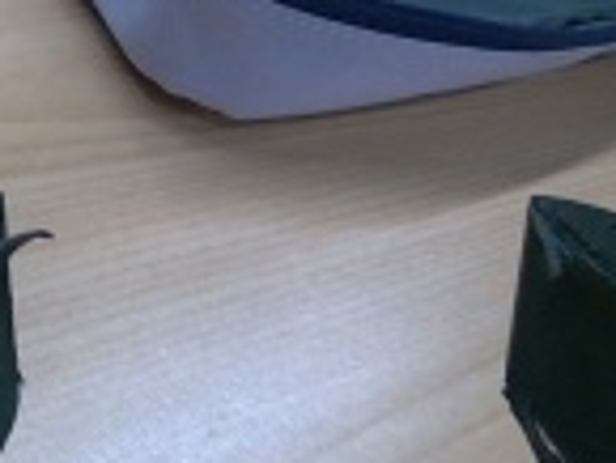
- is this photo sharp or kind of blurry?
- it's pretty blurry and low in detail.
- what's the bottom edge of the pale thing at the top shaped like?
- it has an angled corner on the left, then a long edge that slopes gently up to the right.
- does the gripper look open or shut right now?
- it's open, with a wide gap between the two dark fingers.
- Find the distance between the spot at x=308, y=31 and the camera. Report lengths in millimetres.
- 200 millimetres
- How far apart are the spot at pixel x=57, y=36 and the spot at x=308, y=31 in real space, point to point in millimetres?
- 67 millimetres
